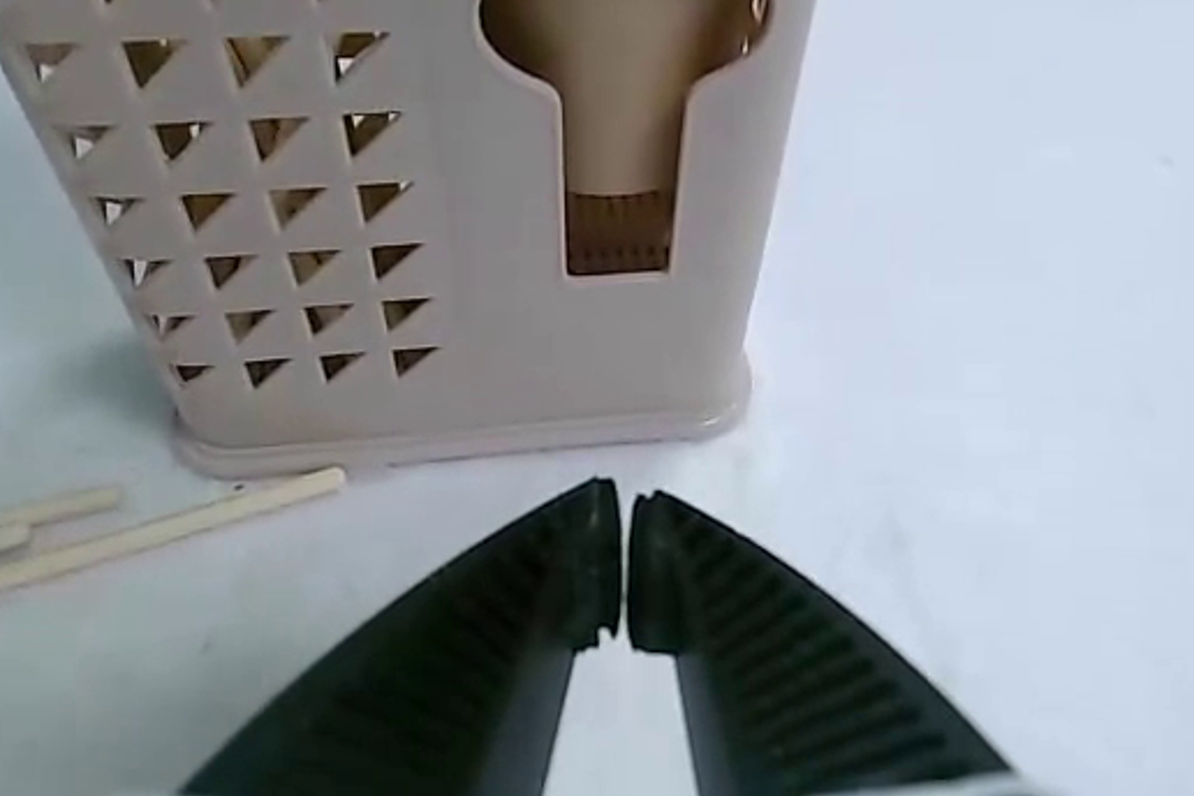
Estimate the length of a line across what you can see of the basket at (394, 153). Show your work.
Real size ≈ 13.0 cm
Edges: (40, 142), (785, 142)
Size in the image = 785 - 40 = 745 px
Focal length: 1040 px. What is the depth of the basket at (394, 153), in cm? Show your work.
Depth = focal length · real size / size in the image = 1040 · 13.0 / 745 = 18.1 cm
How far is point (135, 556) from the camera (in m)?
0.232
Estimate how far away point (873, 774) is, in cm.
8.5
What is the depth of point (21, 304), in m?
0.278
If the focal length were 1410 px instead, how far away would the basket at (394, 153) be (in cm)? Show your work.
Depth = focal length · real size / size in the image = 1410 · 13.0 / 745 = 24.6 cm
